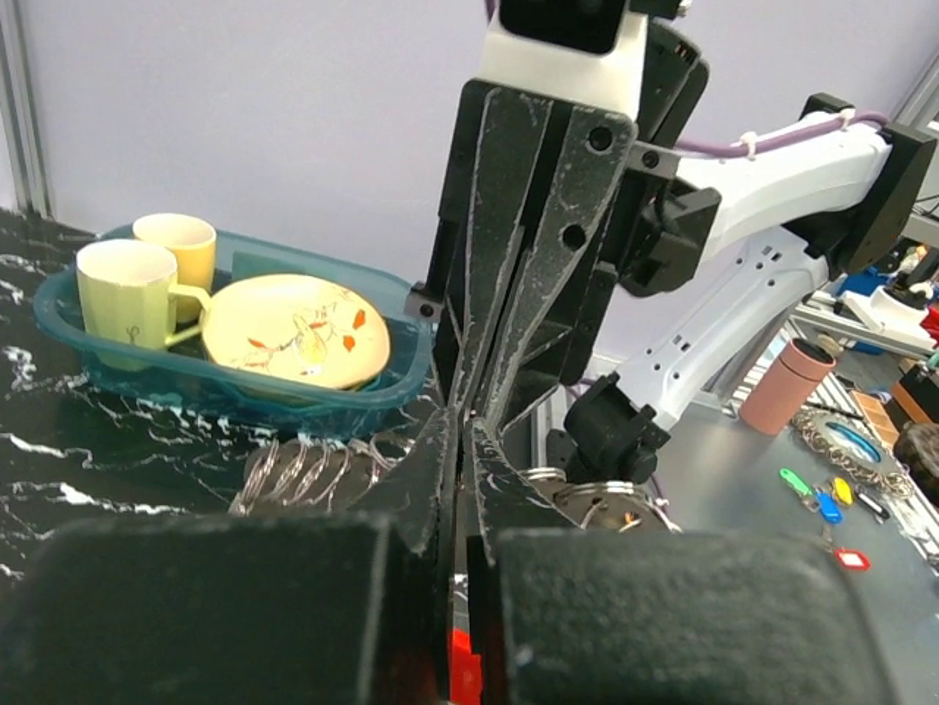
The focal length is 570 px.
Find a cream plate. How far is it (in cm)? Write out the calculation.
Location: (301, 329)
Edge pixels: (208, 310), (389, 346)
Apparent size = √((389 − 208)² + (346 − 310)²) = 185 px
Physical size ≈ 19.5 cm
Distance = focal length × physical size ÷ apparent size = 570 × 19.5 ÷ 185 = 60.1 cm
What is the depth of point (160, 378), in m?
0.543
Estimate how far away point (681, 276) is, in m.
0.330
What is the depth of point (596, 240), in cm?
19.2
